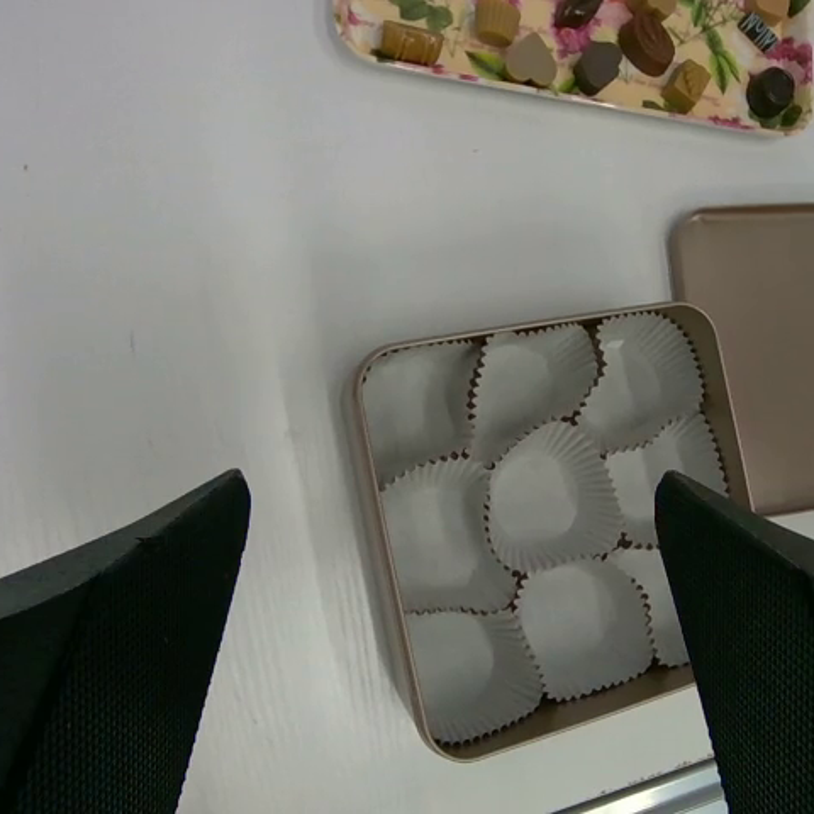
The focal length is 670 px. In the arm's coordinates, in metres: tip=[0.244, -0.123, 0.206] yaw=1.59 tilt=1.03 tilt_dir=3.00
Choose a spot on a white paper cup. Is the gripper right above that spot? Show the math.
White paper cup: at (473, 665)
Where the gripper would land: (360, 494)
Error right in the picture ≈ 0.058 m
Error up in the picture ≈ -0.083 m
Picture right, in the arm's axes = (cos(yaw), sin(yaw)) = (cos(1.59), sin(1.59)) = (-0.019, 1.000)
Picture up, in the arm's axes = (-sin(yaw), cos(yaw)) = (-1.000, -0.019)
Move = error right * picture right + error up * picture up = 0.058 * (-0.019, 1.000) + (-0.083) * (-1.000, -0.019) = (0.082, 0.060) m
Goal = tip + move = (0.244, -0.123) + (0.082, 0.060) = (0.326, -0.063) m
Distance to move = sqrt(0.082^2 + 0.060^2) = 0.102 m
Lined up (within 0.02 m)? 0.102 >= 0.02, so no
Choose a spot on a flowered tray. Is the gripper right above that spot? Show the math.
Flowered tray: at (704, 29)
Where the gripper would land: (360, 494)
Error right in the picture ≈ 0.202 m
Error up in the picture ≈ 0.282 m
Picture right, in the arm's axes = (cos(yaw), sin(yaw)) = (cos(1.59), sin(1.59)) = (-0.019, 1.000)
Picture up, in the arm's axes = (-sin(yaw), cos(yaw)) = (-1.000, -0.019)
Move = error right * picture right + error up * picture up = 0.202 * (-0.019, 1.000) + 0.282 * (-1.000, -0.019) = (-0.286, 0.197) m
Goal = tip + move = (0.244, -0.123) + (-0.286, 0.197) = (-0.042, 0.074) m
Distance to move = sqrt((-0.286)^2 + 0.197^2) = 0.347 m
Lined up (within 0.02 m)? 0.347 >= 0.02, so no
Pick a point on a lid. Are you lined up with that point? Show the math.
Lid: at (813, 292)
Where the gripper would land: (360, 494)
Error right in the picture ≈ 0.279 m
Error up in the picture ≈ 0.126 m
Picture right, in the arm's axes = (cos(yaw), sin(yaw)) = (cos(1.59), sin(1.59)) = (-0.019, 1.000)
Picture up, in the arm's axes = (-sin(yaw), cos(yaw)) = (-1.000, -0.019)
Move = error right * picture right + error up * picture up = 0.279 * (-0.019, 1.000) + 0.126 * (-1.000, -0.019) = (-0.131, 0.277) m
Goal = tip + move = (0.244, -0.123) + (-0.131, 0.277) = (0.113, 0.154) m
Distance to move = sqrt((-0.131)^2 + 0.277^2) = 0.306 m
Lined up (within 0.02 m)? 0.306 >= 0.02, so no
